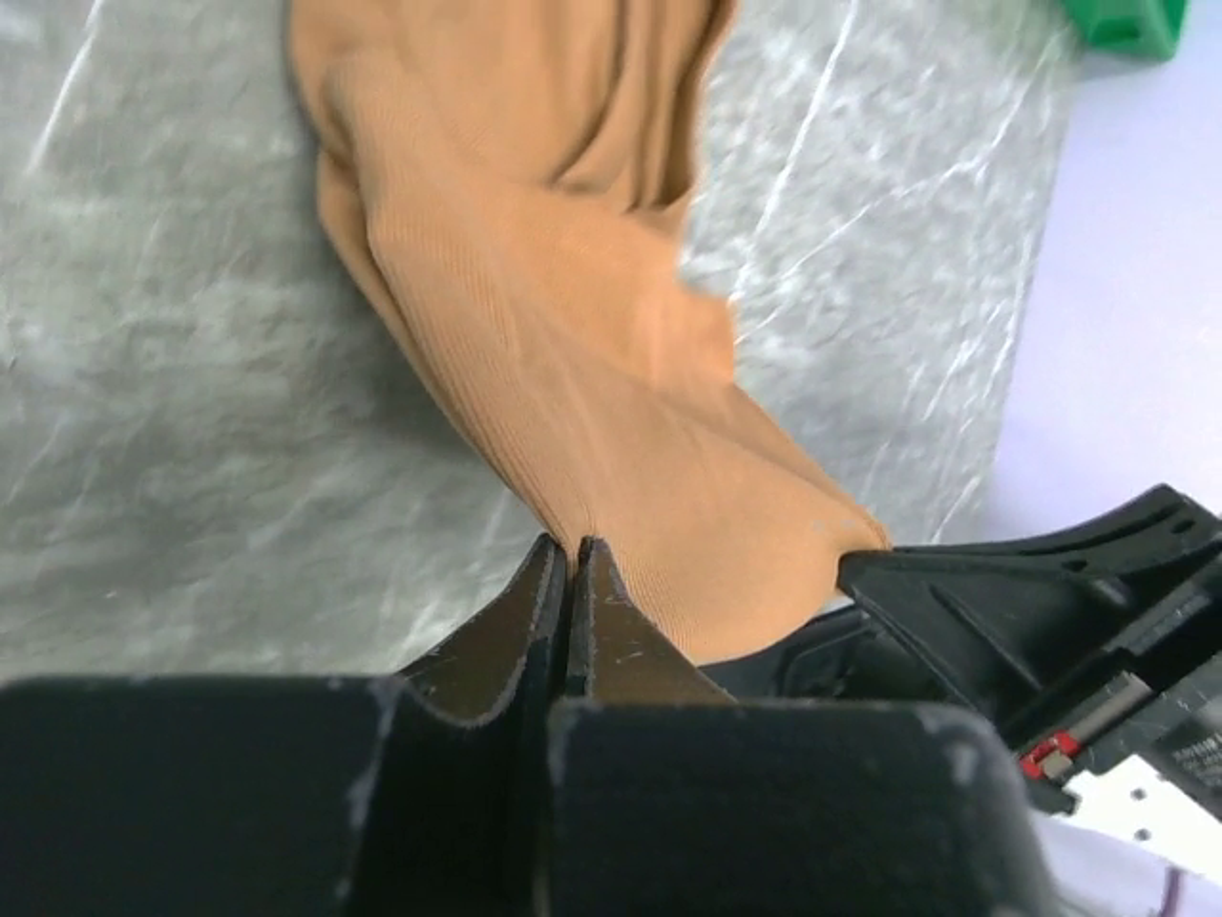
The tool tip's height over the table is 122 mm.
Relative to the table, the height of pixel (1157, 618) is 198 mm.
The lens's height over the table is 224 mm.
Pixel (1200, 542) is 203 mm above the table.
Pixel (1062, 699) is 180 mm above the table.
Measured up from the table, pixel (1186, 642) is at 206 mm.
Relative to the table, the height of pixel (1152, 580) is 194 mm.
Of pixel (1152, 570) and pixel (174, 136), pixel (174, 136) is lower.
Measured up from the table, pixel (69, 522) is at 0 mm.
